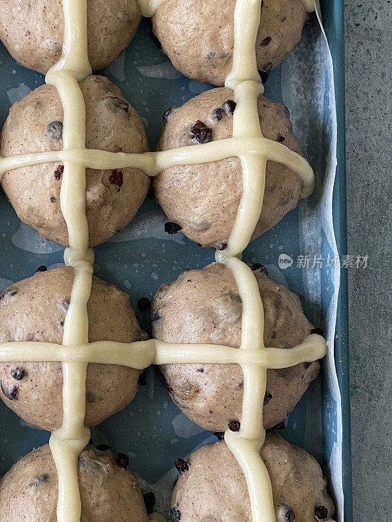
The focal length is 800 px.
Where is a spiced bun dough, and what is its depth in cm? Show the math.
Location: (223, 325)
Edge pixels: (179, 276), (280, 421)
Apparent size = sqrt((280 - 179)^2 + (421 - 276)^2) = 177 px
Actual size ≈ 7.5 cm
Depth = focal length * actual size / apparent size = 800 * 7.5 / 177 = 33.9 cm
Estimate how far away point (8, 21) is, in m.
0.35
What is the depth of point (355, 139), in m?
0.40
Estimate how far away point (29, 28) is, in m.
0.34
